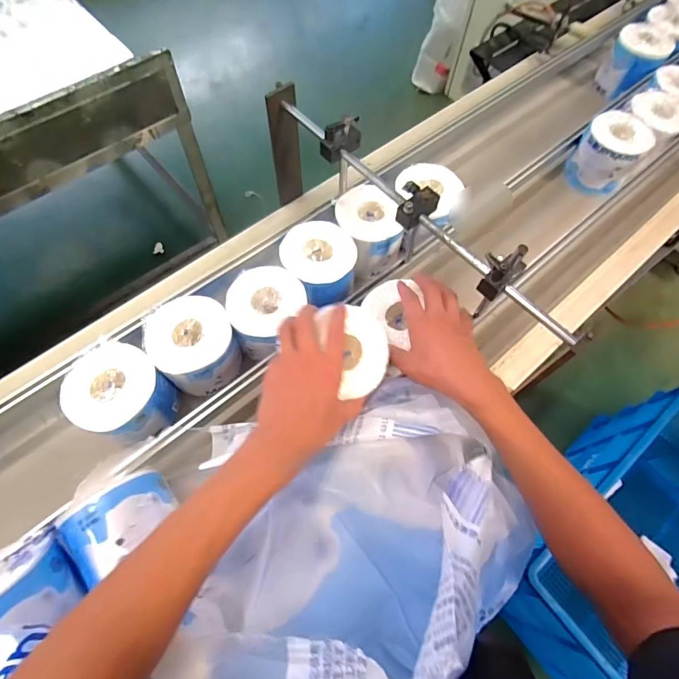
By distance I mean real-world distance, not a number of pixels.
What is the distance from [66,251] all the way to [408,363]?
6.963 feet

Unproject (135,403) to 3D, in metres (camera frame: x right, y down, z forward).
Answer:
(-0.258, 0.081, 0.529)

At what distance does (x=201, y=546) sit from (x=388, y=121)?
2.531m

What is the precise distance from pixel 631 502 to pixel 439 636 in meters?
1.749

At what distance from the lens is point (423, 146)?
88.4 cm

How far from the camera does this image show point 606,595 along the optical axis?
364 mm

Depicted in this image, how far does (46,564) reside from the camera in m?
0.424

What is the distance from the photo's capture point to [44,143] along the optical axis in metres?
0.999

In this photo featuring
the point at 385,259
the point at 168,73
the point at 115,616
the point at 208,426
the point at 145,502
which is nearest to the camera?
the point at 115,616

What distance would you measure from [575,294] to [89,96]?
45.05 inches

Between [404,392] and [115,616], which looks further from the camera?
[404,392]

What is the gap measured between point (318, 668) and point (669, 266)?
8.323ft

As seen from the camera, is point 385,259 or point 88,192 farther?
point 88,192

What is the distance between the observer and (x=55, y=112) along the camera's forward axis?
3.159 ft

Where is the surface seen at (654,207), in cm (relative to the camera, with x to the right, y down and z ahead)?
(64.1, -26.9, 85.1)

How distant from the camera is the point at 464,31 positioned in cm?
214.5

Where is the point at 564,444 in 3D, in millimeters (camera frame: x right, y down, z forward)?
(845, 397, 1573)

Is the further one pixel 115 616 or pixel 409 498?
pixel 409 498

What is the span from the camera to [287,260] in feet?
2.047

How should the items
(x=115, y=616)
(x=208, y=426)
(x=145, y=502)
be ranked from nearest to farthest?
(x=115, y=616), (x=145, y=502), (x=208, y=426)

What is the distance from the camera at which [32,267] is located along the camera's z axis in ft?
6.284

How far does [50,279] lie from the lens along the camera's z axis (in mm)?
2006

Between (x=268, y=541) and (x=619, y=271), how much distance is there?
2.467 ft
